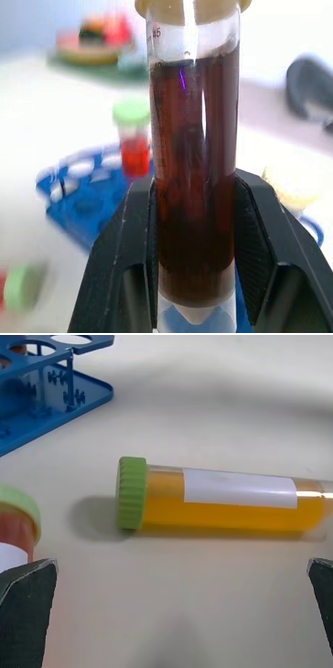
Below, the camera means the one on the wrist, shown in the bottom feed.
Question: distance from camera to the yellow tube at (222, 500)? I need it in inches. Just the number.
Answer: 6.6

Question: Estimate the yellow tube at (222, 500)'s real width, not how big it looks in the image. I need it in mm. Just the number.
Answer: 28

